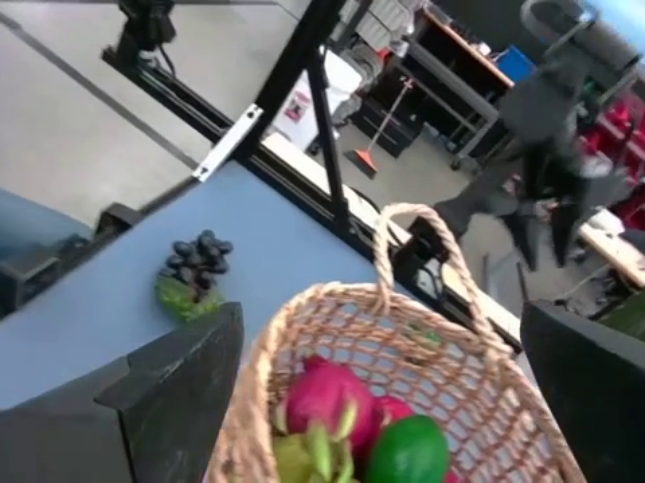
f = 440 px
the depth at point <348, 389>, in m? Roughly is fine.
0.39 m
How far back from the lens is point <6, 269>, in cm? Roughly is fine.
37 cm
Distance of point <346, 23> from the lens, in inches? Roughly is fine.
94 in
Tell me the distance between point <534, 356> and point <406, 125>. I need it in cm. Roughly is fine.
366 cm
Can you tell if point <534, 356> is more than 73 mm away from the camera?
yes
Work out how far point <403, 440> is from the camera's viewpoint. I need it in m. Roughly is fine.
0.37 m
